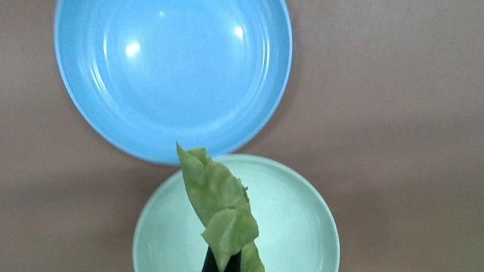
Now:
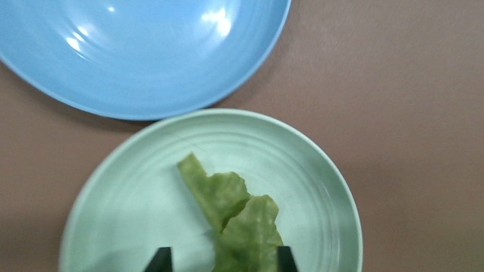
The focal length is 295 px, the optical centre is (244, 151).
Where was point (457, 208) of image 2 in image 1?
[423, 227]
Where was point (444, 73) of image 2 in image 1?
[413, 128]
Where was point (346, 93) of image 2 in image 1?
[331, 147]
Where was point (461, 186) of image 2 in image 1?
[426, 211]
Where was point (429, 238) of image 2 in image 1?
[397, 248]
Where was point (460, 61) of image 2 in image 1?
[428, 119]
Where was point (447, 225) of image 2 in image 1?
[413, 239]
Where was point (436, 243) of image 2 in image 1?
[404, 251]
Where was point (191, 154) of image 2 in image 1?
moved
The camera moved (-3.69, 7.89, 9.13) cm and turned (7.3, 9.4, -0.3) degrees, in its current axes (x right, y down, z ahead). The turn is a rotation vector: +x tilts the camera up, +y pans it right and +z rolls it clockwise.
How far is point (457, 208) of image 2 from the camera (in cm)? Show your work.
Match in image 1: (423, 227)
Lens distortion: small
Without the rotation = (423, 227) rotated by (-7.3, -9.4, 0.3) degrees = (367, 261)
Disparity in x = 367 - 457 = -90 px
Pixels from centre = 367 - 244 = 123 px
Depth = (focal length · move right - pixels from centre · move ahead) / disparity = (295 · (-3.69) - 123 · 9.13) / (-90) = (-1088.55 - 1122.99) / (-90) = -2211.54 / (-90) = 24.6 cm
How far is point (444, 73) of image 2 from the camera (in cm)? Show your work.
Match in image 1: (413, 128)
Lens distortion: small
Without the rotation = (413, 128) rotated by (-7.3, -9.4, 0.3) degrees = (354, 167)
Disparity in y = 167 - 73 = 94 px
Pixels from centre = 167 - 151 = 16 px
Depth = (focal length · move down - pixels from centre · move ahead) / disparity = (295 · 7.89 - 16 · 9.13) / 94 = (2327.55 - 146.08) / 94 = 2181.47 / 94 = 23.2 cm
